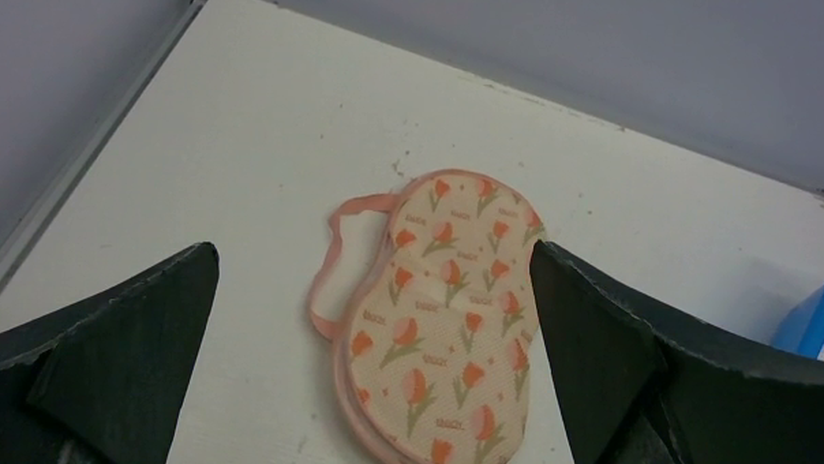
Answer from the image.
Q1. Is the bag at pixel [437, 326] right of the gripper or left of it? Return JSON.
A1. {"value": "right"}

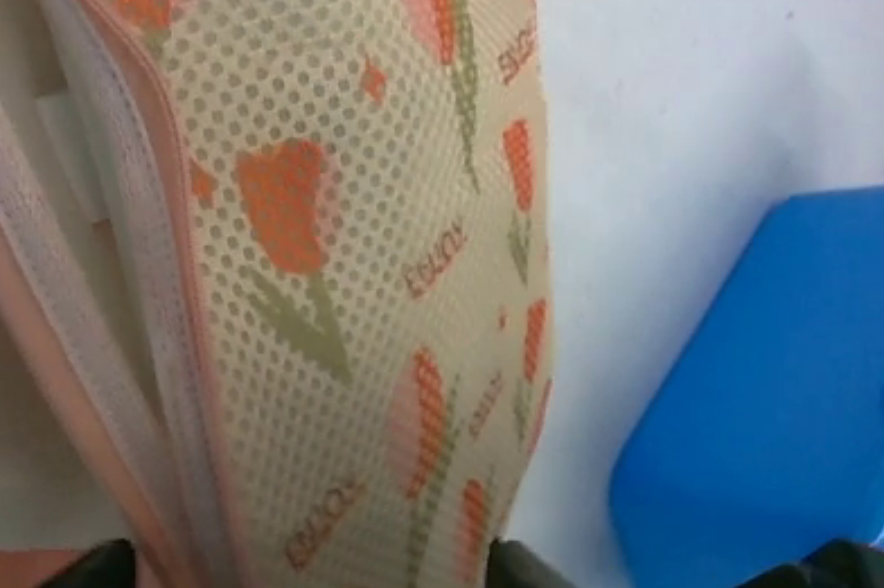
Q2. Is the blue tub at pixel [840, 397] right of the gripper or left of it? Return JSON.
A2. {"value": "right"}

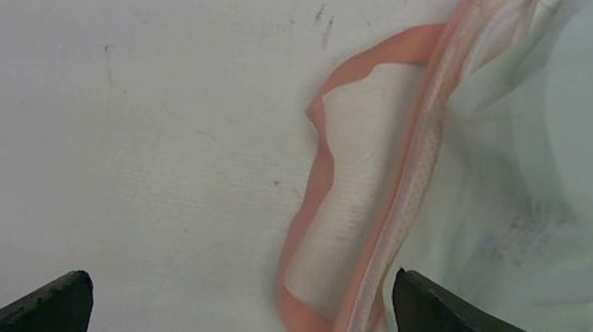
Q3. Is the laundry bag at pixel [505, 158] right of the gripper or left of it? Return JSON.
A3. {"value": "right"}

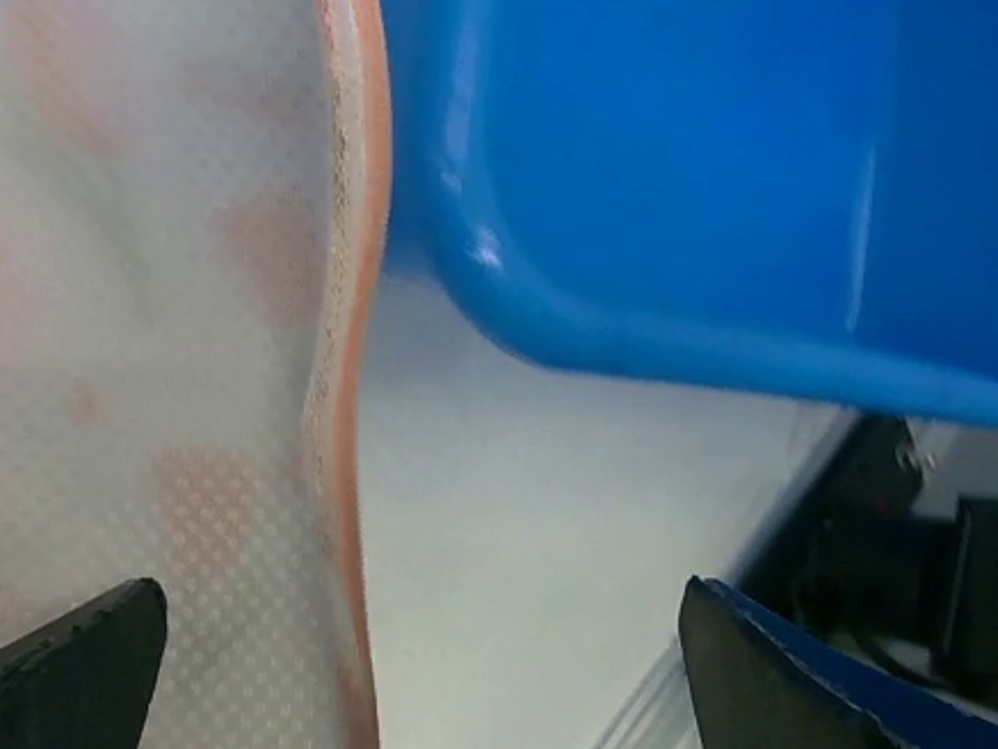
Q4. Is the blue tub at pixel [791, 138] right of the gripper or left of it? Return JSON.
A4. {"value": "right"}

